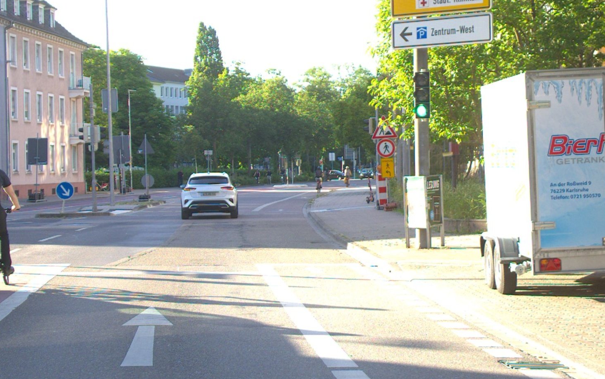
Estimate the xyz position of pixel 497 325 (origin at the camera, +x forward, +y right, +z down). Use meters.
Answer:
(14.49, 2.00, 1.38)

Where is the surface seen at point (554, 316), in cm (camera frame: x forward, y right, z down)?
(1499, 267, 134)

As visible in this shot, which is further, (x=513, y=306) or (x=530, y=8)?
(x=530, y=8)

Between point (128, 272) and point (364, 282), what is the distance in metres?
3.91

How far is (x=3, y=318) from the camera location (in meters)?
15.1

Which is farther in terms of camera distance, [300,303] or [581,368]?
[300,303]

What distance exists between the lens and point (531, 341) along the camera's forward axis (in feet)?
43.3

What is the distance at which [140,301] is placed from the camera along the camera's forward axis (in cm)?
1702

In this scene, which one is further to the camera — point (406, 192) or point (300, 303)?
point (406, 192)

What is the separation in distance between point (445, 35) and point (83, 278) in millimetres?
7778

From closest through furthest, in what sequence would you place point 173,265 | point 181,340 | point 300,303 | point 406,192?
point 181,340
point 300,303
point 173,265
point 406,192

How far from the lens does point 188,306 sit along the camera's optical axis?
16.5 metres

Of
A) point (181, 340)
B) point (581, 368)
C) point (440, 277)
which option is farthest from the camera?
point (440, 277)

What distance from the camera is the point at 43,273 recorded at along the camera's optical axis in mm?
21483

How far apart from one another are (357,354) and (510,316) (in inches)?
133

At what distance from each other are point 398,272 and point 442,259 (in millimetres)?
1447

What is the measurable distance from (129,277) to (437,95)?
11.6 m

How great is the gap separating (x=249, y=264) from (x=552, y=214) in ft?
31.0

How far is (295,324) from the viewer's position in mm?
14517

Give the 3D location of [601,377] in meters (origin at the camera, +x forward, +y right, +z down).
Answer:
(10.94, 2.31, 1.44)

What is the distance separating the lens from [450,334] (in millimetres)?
13774

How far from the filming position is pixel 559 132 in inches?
613

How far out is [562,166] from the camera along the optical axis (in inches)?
614
